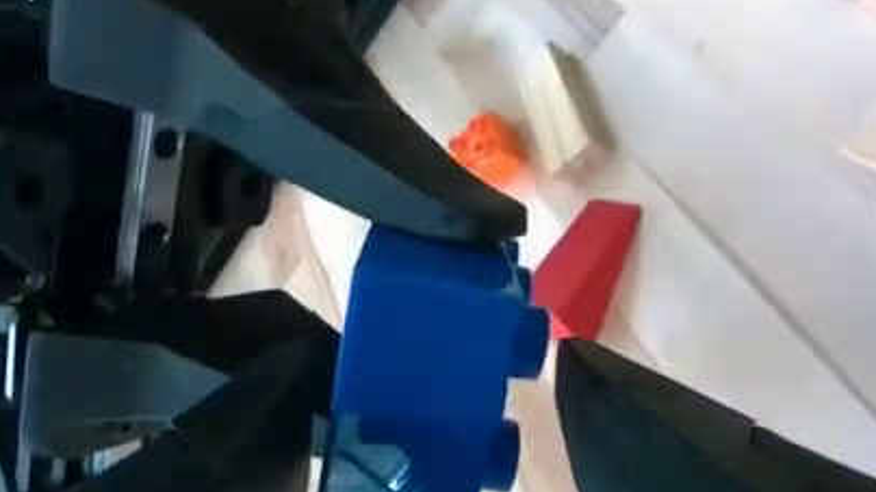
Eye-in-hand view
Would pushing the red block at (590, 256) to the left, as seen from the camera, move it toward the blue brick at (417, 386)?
Yes
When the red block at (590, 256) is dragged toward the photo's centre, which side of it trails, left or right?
Right
